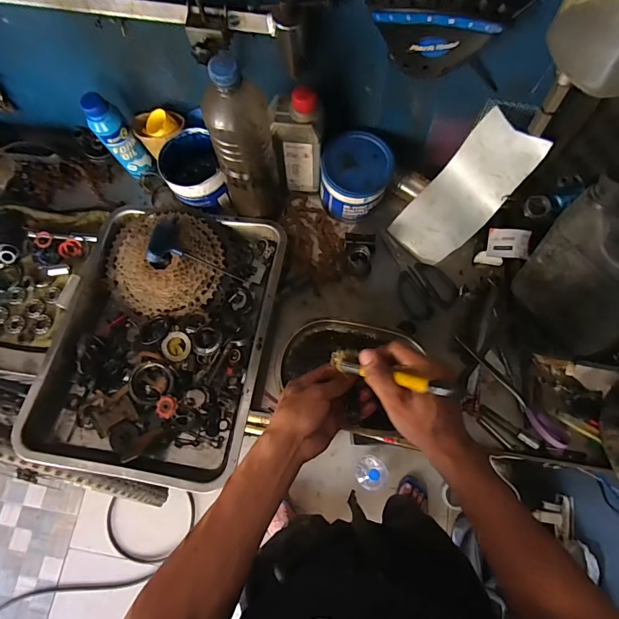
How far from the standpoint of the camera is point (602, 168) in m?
0.564

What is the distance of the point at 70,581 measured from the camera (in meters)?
1.261

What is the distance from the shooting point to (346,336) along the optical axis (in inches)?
23.21

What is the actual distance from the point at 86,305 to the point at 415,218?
0.514 metres

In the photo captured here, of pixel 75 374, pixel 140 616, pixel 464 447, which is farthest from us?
pixel 75 374

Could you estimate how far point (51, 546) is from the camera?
1271 millimetres

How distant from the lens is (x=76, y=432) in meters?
0.543

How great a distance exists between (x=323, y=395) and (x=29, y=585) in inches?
56.19

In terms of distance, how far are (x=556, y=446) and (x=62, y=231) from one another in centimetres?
80.5

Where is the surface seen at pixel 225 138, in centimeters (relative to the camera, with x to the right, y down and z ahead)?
(-9.5, -19.4, 47.4)

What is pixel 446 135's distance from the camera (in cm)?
60.0

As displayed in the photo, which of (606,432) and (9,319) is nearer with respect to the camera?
(606,432)

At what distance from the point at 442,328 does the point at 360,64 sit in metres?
0.370

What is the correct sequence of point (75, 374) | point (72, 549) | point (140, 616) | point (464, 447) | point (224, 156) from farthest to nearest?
point (72, 549) > point (75, 374) > point (224, 156) > point (464, 447) > point (140, 616)

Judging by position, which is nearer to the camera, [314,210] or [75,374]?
[75,374]

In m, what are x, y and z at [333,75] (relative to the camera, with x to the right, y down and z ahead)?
(0.031, -0.299, 0.538)

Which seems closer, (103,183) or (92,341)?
(92,341)

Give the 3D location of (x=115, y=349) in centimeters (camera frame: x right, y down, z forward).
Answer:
(-28.3, 5.9, 58.9)

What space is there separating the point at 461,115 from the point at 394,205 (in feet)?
0.512

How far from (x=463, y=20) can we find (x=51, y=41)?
523 millimetres

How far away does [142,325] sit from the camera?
598 mm

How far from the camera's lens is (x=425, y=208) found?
24.88 inches

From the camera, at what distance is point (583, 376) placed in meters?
0.567
